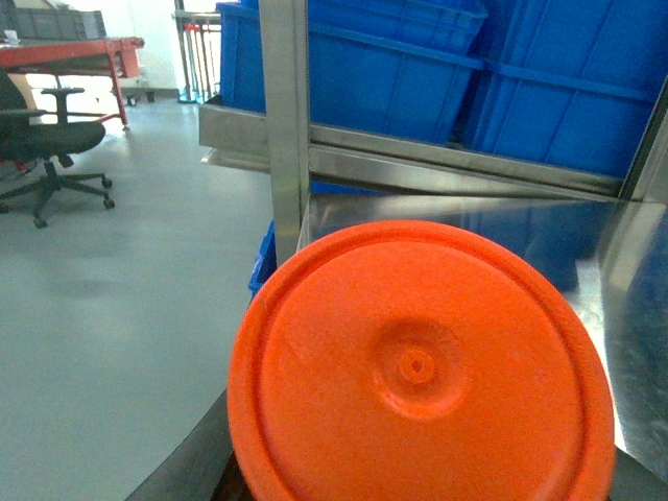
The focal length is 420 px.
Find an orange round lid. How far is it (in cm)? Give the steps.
Pixel: (411, 364)
Endpoints: (232, 361), (599, 361)
Size in pixels = 599 − 232 = 367 px
Actual size ≈ 5.6 cm
Depth = focal length × actual size / size in pixels = 420 × 5.6 / 367 = 6.4 cm
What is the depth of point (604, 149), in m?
0.77
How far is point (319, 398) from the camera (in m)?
0.06
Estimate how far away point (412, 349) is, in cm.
6.5
